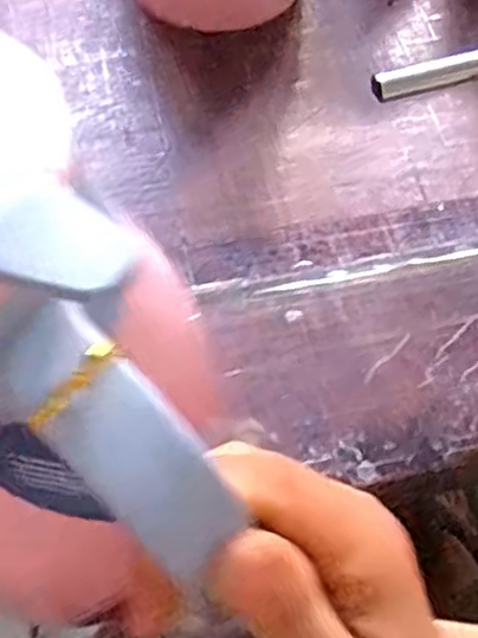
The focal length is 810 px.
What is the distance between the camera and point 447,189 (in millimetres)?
539

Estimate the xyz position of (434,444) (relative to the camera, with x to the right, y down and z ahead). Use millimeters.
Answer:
(109, 69, 454)

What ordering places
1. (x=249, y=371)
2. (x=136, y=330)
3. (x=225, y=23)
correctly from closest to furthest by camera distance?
(x=136, y=330)
(x=249, y=371)
(x=225, y=23)

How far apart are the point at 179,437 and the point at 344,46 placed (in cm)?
47.8

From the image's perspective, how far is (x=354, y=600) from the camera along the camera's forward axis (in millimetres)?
230

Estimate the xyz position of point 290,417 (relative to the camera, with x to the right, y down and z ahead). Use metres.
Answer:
(0.029, 0.054, 0.460)

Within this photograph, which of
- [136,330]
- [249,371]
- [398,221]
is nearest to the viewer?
[136,330]

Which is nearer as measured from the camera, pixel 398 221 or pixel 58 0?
pixel 398 221

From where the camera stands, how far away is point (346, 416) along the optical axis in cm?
45.9

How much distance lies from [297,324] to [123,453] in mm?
302

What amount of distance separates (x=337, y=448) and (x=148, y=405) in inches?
10.82

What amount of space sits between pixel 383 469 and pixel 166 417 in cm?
27.6

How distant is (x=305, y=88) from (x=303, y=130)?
42 mm

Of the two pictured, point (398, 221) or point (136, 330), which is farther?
point (398, 221)

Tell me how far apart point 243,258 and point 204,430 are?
207 mm

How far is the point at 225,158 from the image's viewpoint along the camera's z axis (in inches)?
21.83

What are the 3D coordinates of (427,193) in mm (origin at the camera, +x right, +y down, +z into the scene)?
(128, -85, 534)

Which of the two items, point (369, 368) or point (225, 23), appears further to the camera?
point (225, 23)

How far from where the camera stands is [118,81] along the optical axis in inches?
22.88

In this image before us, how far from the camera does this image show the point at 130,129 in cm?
56.0

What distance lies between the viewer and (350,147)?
548mm

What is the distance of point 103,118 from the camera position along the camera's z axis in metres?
0.562

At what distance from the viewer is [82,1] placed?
62.2 cm
